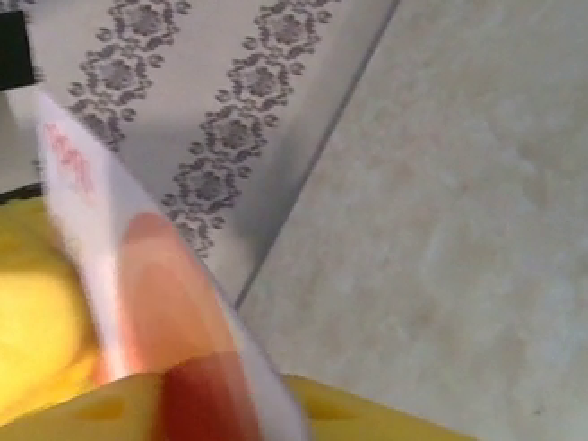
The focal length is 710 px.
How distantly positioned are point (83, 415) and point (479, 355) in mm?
325

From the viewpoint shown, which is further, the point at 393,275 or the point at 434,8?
the point at 434,8

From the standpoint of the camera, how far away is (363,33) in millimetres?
728

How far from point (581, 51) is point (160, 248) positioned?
0.377m

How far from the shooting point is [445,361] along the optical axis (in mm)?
400

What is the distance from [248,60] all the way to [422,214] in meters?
0.302

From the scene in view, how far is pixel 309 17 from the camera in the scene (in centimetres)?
70.9

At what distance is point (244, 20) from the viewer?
2.270 ft

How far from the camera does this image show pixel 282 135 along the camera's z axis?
73.1 cm

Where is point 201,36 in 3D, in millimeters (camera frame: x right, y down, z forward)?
(-92, -183, 684)

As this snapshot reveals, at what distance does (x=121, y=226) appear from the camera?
9.4 centimetres

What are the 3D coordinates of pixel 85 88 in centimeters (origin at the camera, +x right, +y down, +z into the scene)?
(-20.4, -12.8, 66.3)

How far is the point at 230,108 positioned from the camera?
2.328ft

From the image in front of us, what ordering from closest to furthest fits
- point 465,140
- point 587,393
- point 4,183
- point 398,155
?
1. point 4,183
2. point 587,393
3. point 465,140
4. point 398,155

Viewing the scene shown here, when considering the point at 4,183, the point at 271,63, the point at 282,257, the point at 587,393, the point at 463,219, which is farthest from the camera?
the point at 271,63

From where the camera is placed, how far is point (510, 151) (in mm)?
425

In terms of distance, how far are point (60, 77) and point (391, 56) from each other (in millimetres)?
313

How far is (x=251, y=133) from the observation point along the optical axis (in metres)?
0.722

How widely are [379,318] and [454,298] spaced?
0.070 metres

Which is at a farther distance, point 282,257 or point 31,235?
point 282,257

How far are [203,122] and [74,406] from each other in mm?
641

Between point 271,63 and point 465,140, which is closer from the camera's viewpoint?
point 465,140

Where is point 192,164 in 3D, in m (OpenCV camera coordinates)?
(-0.104, -0.058, 0.713)
